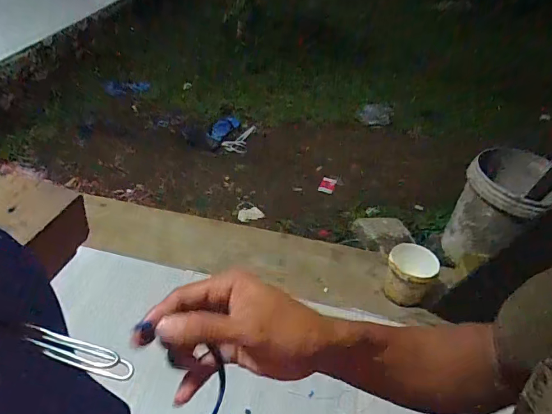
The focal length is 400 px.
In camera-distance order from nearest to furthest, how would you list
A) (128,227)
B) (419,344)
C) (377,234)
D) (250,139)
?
1. (419,344)
2. (128,227)
3. (377,234)
4. (250,139)

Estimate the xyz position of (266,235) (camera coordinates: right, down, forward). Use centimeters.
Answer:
(-3.1, 9.2, 125.7)

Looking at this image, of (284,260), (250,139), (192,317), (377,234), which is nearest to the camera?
(192,317)

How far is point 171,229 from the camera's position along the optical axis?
4.262 feet

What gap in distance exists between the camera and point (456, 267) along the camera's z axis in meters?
1.115

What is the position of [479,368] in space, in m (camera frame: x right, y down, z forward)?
(0.157, 0.125, 0.306)

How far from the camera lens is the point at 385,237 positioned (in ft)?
4.811

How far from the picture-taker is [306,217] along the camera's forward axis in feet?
5.365

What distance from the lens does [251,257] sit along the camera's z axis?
1.151 meters

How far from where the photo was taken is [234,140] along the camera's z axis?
188.4 cm

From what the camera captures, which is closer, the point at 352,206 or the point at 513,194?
the point at 513,194

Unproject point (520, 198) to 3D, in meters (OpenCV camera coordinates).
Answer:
(0.722, -0.024, 1.170)

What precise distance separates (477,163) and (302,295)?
2.241ft

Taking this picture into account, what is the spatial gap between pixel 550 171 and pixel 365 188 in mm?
598

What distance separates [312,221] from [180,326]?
1426mm

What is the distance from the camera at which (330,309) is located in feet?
2.934

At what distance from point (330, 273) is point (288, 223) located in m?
0.495

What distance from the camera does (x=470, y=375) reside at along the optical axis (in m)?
0.310

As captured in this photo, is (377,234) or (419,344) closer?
(419,344)

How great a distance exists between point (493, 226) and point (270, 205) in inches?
33.04

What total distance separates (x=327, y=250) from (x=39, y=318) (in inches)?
41.32

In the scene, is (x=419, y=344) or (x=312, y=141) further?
(x=312, y=141)

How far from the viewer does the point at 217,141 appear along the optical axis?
188.0 cm
